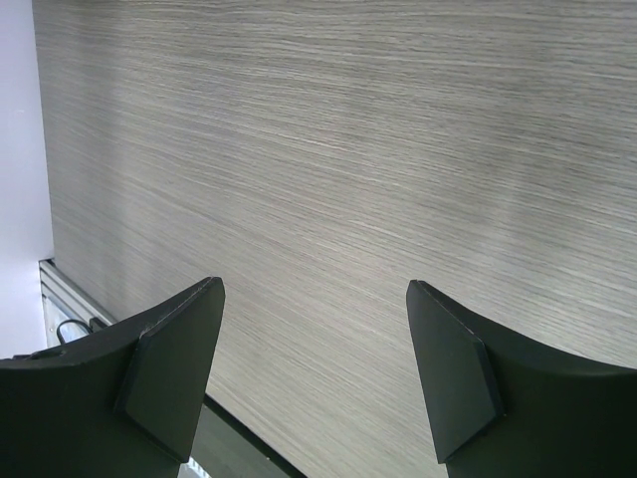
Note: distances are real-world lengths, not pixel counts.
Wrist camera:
| line length the spot at pixel <9, 301> to the spot at pixel <565, 172> | 35 inches |
| the spot at pixel <393, 371> depth estimate | 12 inches |
| spatial distance the spot at pixel <425, 190> to the spot at pixel <393, 371> | 6 inches |
| the spot at pixel <425, 190> camera distance | 10 inches |
